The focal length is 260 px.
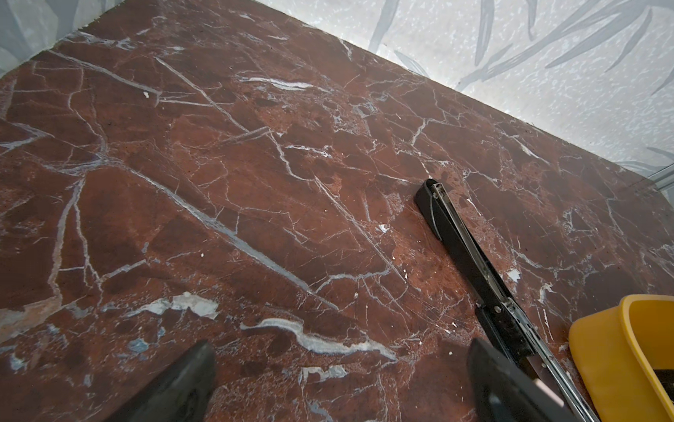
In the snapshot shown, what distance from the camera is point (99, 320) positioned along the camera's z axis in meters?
0.167

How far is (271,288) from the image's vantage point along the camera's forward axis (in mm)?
211

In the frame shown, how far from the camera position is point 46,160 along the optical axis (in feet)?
0.672

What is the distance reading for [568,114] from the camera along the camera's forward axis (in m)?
0.571

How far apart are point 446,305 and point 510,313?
0.056 m

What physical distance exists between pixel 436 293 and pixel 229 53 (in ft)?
1.247

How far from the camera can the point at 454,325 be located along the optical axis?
0.247 meters

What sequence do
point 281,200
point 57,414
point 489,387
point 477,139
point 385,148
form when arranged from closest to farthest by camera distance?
point 489,387 < point 57,414 < point 281,200 < point 385,148 < point 477,139

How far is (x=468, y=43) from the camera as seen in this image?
48.9cm

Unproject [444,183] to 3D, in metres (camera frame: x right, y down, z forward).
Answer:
(0.148, -0.036, 0.353)

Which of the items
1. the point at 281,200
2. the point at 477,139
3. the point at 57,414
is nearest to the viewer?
the point at 57,414

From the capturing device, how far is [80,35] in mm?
278

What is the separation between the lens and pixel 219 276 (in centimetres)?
20.3

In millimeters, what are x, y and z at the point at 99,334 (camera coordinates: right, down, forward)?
(-149, 72, 164)

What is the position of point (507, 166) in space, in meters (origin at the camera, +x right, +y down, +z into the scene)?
(0.290, -0.072, 0.432)

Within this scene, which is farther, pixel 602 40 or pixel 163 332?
pixel 602 40

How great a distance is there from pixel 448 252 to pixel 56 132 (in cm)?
38.6

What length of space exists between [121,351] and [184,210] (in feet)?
0.330

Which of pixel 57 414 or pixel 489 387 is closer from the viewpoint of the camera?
pixel 489 387

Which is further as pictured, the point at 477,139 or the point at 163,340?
the point at 477,139

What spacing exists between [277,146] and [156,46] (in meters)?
0.189

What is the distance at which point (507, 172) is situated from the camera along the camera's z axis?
1.375 ft

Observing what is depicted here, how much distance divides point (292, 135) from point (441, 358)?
264 millimetres
